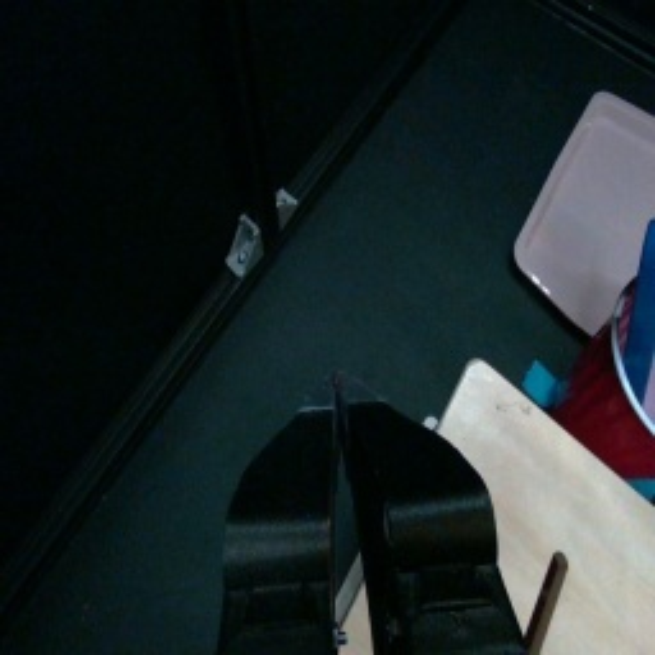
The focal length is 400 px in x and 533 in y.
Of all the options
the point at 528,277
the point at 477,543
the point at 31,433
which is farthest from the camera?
the point at 528,277

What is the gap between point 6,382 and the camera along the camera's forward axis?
232 mm

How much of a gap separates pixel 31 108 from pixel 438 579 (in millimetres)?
222

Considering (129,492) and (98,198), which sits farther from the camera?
(129,492)

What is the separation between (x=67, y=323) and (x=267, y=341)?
0.160 metres

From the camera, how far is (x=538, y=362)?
36.7cm

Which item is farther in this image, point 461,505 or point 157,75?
point 157,75

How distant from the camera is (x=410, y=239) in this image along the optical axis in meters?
0.404

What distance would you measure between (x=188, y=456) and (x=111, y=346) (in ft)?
0.303

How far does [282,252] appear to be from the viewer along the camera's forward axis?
397 millimetres

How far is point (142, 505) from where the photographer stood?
323 mm

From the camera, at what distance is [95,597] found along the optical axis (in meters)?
0.302

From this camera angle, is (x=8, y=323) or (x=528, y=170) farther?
(x=528, y=170)

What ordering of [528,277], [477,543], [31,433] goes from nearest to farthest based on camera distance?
[477,543], [31,433], [528,277]

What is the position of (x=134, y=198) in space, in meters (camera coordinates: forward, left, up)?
(0.254, 0.124, 0.063)

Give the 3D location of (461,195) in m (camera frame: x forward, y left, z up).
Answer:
(0.421, -0.140, 0.106)

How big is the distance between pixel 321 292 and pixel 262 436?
0.376 ft

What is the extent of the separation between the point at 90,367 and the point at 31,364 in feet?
0.145

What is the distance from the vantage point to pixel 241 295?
37.8cm

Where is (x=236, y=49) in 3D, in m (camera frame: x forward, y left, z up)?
(0.252, 0.058, 0.133)

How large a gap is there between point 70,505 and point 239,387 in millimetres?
143

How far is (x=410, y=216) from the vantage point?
0.412 metres

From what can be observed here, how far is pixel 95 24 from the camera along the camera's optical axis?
19.0 centimetres
